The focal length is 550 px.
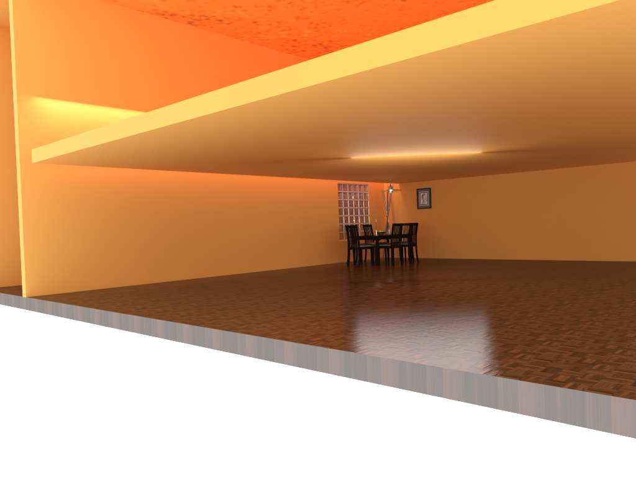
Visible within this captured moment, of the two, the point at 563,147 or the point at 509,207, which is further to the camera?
the point at 509,207

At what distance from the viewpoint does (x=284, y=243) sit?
34.9 ft

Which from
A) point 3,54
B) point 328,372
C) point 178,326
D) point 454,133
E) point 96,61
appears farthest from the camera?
point 3,54

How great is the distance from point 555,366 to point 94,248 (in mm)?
6699

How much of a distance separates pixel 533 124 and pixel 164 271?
587 centimetres

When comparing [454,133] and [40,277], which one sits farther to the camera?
[40,277]

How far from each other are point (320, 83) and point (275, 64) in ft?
24.3

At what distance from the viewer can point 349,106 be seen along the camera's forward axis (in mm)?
4267

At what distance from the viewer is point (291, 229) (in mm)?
10783

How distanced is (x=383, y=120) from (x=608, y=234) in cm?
674

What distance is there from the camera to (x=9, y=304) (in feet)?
25.2

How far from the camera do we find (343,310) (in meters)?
5.17

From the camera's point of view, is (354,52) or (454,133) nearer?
(354,52)

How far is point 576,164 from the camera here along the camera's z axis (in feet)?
31.7

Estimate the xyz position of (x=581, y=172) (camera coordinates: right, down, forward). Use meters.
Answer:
(4.78, -1.20, 10.02)

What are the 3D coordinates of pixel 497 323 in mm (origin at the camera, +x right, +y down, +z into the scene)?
(1385, 653, 4244)

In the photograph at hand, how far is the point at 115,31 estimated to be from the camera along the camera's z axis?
26.8ft

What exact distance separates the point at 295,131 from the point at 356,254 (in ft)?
20.7

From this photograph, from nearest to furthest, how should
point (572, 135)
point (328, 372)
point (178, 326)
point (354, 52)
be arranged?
point (354, 52)
point (328, 372)
point (178, 326)
point (572, 135)

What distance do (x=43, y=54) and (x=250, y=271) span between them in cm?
473

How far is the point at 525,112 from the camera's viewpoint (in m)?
4.73

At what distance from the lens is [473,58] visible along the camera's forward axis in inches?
123

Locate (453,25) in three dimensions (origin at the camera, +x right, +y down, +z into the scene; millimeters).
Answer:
(708, -1118, 2885)
